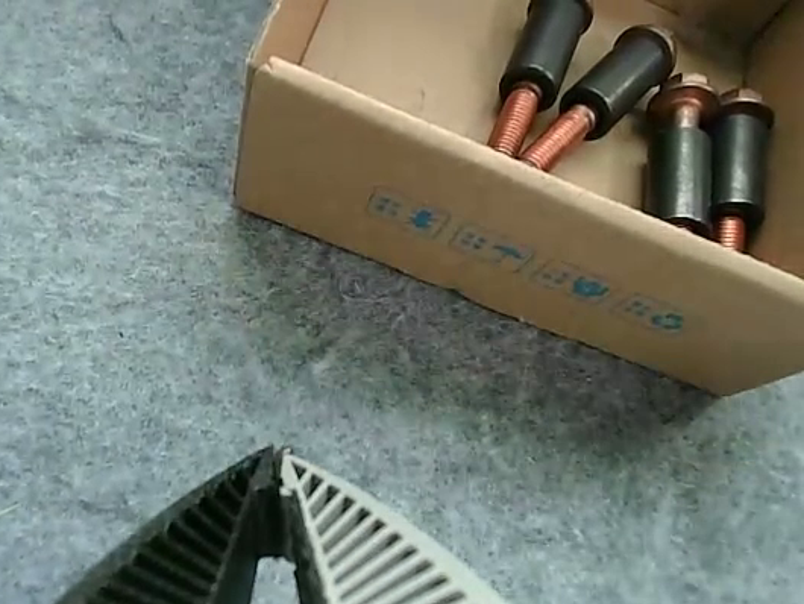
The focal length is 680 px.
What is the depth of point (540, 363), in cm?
18.7
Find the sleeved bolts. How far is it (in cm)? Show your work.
Location: (593, 94)
Opposite edges: (579, 81), (619, 121)
Apparent span = sqrt((619 - 579)**2 + (121 - 81)**2) = 57 px
Real span ~ 1.7 cm
Depth = focal length * real span / apparent span = 680 * 1.7 / 57 = 20.3 cm
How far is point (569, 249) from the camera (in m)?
0.156
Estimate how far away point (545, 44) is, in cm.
20.3
